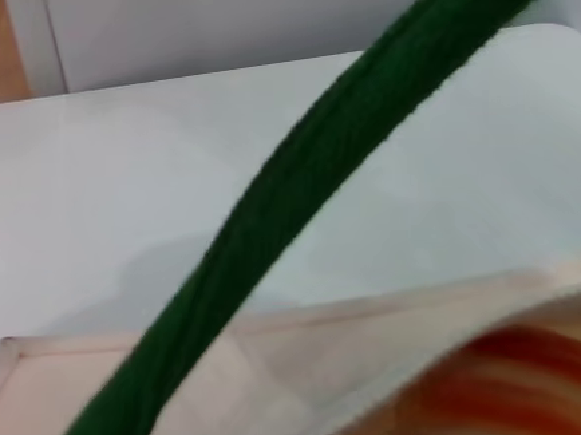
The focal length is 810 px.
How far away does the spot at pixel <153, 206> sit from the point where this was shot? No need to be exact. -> Approx. 51 cm
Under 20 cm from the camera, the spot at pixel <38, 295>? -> No
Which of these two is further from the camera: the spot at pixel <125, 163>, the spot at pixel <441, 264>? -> The spot at pixel <125, 163>
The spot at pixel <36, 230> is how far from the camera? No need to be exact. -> Approx. 50 cm
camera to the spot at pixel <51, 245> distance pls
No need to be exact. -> Approx. 49 cm
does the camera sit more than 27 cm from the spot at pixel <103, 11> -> Yes
